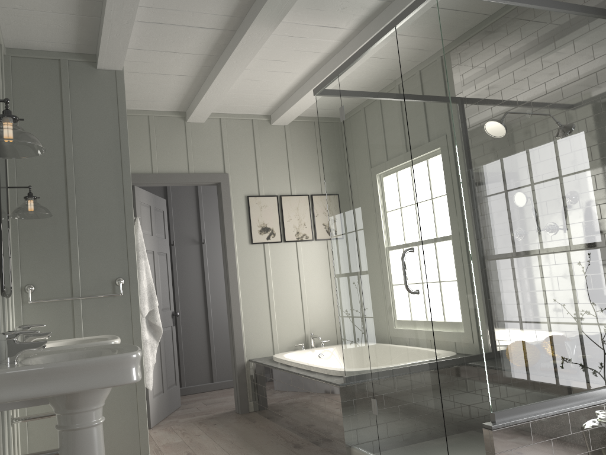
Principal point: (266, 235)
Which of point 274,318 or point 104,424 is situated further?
point 274,318

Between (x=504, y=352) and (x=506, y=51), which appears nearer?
(x=504, y=352)

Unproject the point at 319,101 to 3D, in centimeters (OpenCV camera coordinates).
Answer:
(35, -87, 338)

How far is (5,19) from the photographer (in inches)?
120

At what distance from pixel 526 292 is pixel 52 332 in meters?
2.70

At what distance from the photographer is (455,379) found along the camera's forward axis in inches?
91.7

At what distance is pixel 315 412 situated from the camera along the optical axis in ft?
11.6

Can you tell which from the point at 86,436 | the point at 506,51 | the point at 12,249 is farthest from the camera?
the point at 12,249

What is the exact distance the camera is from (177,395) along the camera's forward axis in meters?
5.17

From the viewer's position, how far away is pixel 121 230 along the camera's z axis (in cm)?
351

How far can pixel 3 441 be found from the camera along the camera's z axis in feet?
7.70

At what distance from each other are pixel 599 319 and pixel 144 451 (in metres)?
2.71

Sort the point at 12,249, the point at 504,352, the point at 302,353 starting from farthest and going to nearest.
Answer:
the point at 302,353 > the point at 12,249 > the point at 504,352

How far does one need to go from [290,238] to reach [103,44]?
251 centimetres

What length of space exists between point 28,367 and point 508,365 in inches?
73.8

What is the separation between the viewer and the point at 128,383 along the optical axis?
6.20 ft

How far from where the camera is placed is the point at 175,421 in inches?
182

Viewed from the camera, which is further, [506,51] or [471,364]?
[506,51]

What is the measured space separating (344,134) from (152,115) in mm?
2252

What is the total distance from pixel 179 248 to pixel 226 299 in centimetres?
140

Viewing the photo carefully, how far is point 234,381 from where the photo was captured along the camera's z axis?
476cm

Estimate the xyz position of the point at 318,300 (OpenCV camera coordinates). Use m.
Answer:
(0.51, 0.63, 5.11)

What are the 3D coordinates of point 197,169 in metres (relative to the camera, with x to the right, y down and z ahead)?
(-0.64, -0.61, 4.83)
